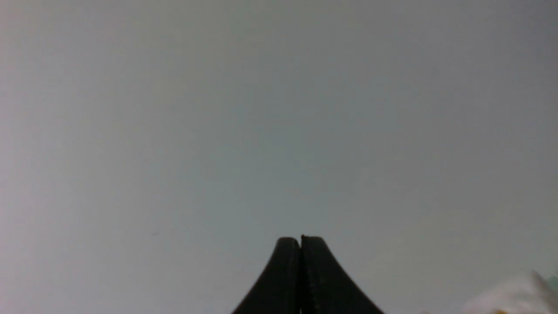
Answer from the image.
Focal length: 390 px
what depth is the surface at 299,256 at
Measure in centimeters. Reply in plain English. Measured from the camera, the surface at 299,256 is 10 cm away.
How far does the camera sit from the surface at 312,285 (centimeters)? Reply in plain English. The camera is separated from the surface at 312,285 by 9 cm.
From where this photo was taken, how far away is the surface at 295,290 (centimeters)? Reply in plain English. From the lens, the surface at 295,290 is about 9 cm away.
